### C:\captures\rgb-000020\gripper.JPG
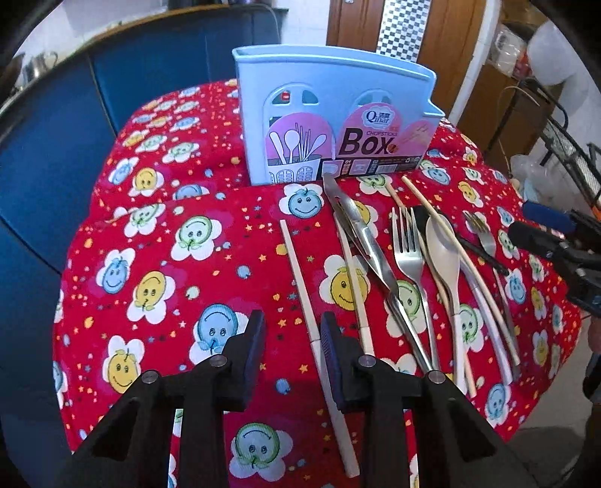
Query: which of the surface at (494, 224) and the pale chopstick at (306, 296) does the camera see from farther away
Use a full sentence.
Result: Seen from the camera, of the surface at (494, 224) and the pale chopstick at (306, 296) the further one is the surface at (494, 224).
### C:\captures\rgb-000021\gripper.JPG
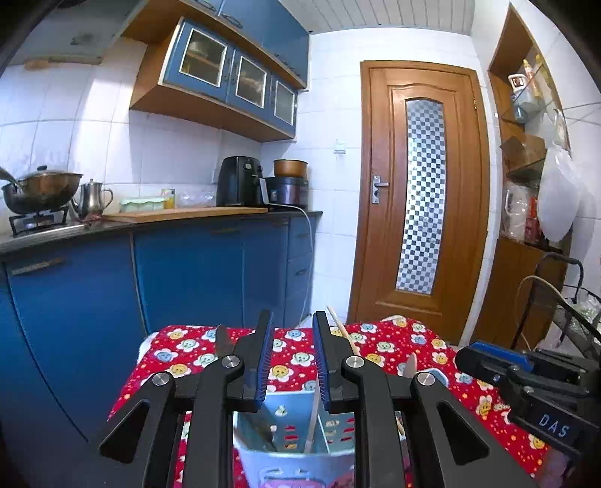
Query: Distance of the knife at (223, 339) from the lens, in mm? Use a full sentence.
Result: From the viewpoint of this photo, the knife at (223, 339) is 149 millimeters away.
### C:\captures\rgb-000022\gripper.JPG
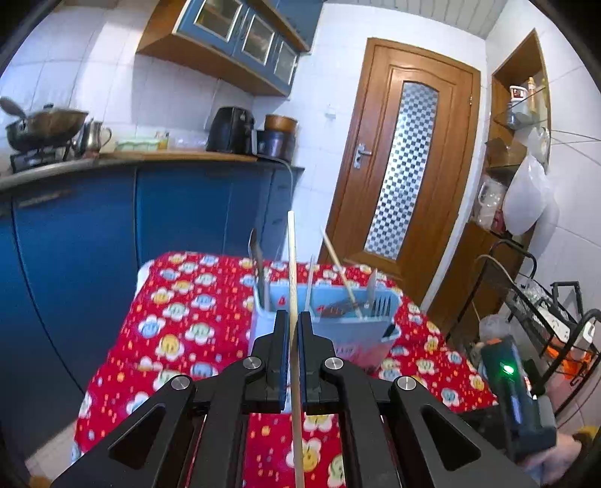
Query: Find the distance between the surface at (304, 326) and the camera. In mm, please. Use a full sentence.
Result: The surface at (304, 326) lies at roughly 104 millimeters from the camera.
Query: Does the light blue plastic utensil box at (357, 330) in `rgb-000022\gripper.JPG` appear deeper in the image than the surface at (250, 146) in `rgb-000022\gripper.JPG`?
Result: No
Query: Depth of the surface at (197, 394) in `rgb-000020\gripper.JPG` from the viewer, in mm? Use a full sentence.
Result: The surface at (197, 394) in `rgb-000020\gripper.JPG` is at a depth of 62 millimeters.
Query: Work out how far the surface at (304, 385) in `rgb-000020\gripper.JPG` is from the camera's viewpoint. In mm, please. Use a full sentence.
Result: Measured from the camera, the surface at (304, 385) in `rgb-000020\gripper.JPG` is 114 millimeters away.
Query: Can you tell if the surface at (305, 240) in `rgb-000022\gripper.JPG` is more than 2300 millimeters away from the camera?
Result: No
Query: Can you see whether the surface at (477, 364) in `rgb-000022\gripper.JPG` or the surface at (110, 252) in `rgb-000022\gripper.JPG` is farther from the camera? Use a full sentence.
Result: Of the pair the surface at (477, 364) in `rgb-000022\gripper.JPG` and the surface at (110, 252) in `rgb-000022\gripper.JPG`, the one farther out is the surface at (110, 252) in `rgb-000022\gripper.JPG`.
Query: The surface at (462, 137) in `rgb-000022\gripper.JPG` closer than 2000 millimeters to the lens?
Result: Yes
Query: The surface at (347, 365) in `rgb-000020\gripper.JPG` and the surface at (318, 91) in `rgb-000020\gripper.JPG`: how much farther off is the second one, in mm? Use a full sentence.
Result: Along the depth axis, the surface at (318, 91) in `rgb-000020\gripper.JPG` lies beyond the surface at (347, 365) in `rgb-000020\gripper.JPG` by 47 millimeters.
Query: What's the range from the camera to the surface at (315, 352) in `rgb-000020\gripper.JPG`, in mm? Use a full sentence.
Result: The estimated depth of the surface at (315, 352) in `rgb-000020\gripper.JPG` from the camera is 121 millimeters.
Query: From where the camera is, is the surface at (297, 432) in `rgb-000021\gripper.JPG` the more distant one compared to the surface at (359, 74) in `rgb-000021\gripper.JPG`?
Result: No
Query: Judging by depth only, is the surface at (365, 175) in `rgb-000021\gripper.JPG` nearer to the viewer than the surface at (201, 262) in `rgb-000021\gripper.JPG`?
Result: No
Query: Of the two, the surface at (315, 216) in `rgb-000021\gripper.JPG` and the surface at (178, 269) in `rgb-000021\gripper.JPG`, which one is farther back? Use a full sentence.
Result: Of the surface at (315, 216) in `rgb-000021\gripper.JPG` and the surface at (178, 269) in `rgb-000021\gripper.JPG`, the one with the larger depth is the surface at (315, 216) in `rgb-000021\gripper.JPG`.
